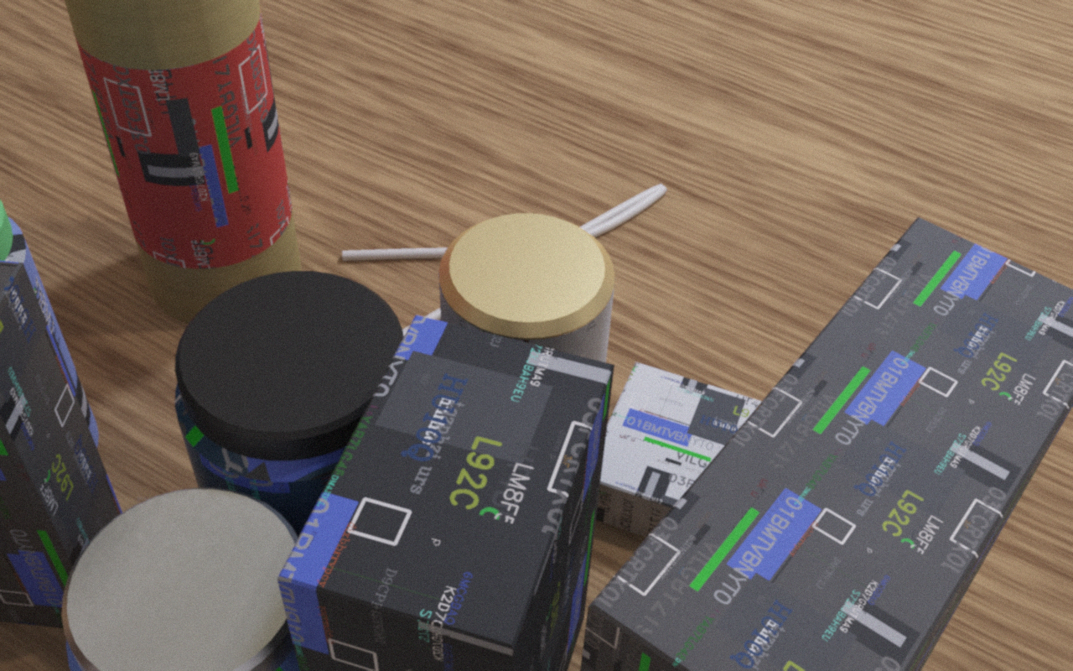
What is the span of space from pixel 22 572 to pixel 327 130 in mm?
330

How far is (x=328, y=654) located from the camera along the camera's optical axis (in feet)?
1.106

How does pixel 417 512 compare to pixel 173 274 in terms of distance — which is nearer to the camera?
pixel 417 512

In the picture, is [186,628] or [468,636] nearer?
[468,636]

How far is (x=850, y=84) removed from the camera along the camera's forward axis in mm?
736

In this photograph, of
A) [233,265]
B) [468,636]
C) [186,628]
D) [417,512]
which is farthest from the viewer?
[233,265]

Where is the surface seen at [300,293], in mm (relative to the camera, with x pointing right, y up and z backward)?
(-84, 15, -425)

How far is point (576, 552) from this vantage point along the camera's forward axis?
15.40 inches

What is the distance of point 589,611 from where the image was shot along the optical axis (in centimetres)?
24.2

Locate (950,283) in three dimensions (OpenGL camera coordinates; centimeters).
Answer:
(10.6, 1.3, -30.6)

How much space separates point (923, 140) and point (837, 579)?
20.11 inches

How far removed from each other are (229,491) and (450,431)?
0.288 feet

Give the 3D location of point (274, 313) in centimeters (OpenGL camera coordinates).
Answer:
(-9.2, 0.8, -41.9)

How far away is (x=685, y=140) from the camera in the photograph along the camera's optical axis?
2.276 feet

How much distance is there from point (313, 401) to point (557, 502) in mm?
103

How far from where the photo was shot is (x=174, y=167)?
510mm

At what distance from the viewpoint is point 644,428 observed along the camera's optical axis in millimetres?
514

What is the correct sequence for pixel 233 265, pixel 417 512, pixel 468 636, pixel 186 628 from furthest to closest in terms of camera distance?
1. pixel 233 265
2. pixel 186 628
3. pixel 417 512
4. pixel 468 636

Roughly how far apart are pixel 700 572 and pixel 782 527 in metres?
0.022

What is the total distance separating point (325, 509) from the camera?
1.073 ft

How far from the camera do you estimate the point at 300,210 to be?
643mm

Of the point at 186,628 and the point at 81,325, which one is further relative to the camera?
the point at 81,325

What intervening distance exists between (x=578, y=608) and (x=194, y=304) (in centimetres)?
24.8
